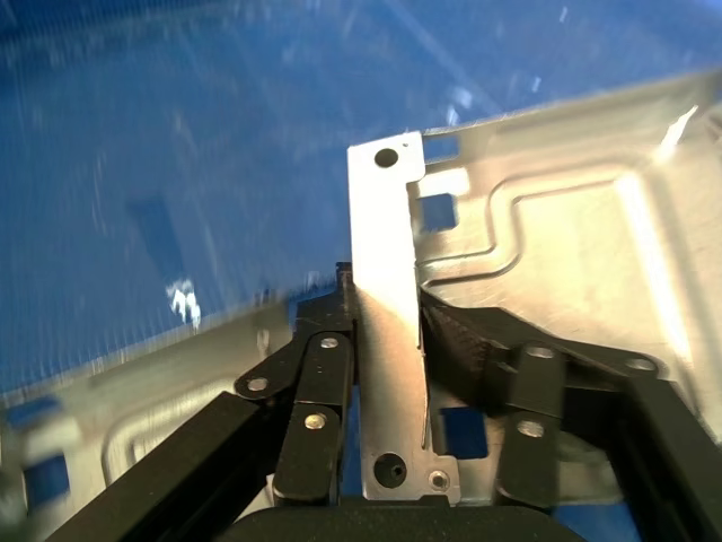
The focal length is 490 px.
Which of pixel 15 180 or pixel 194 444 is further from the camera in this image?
pixel 15 180

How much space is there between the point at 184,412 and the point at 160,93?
0.18 meters

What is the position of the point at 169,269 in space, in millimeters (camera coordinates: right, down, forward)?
(-76, -1, 190)

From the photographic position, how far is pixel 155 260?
0.19 meters

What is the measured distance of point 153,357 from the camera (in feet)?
0.50

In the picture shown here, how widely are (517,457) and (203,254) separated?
14.8 centimetres

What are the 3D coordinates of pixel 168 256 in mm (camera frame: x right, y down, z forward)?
(-78, -6, 194)

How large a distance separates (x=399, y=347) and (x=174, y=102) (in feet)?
0.63

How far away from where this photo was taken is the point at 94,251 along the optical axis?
19.3 centimetres

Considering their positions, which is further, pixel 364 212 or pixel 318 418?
pixel 364 212

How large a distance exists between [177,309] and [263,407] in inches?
3.58

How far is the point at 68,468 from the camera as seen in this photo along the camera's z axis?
0.14 m

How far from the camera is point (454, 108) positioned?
262 millimetres

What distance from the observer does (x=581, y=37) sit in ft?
1.02

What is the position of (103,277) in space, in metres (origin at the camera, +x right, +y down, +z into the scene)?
(-0.101, 0.002, 0.186)

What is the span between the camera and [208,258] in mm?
195

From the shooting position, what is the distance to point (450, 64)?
28.6cm

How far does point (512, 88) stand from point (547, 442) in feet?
0.77

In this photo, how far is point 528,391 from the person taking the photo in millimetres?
102

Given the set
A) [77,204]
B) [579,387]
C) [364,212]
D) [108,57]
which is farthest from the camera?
[108,57]

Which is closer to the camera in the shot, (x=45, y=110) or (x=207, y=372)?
(x=207, y=372)

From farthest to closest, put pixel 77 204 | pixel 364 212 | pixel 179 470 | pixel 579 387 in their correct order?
pixel 77 204, pixel 364 212, pixel 579 387, pixel 179 470
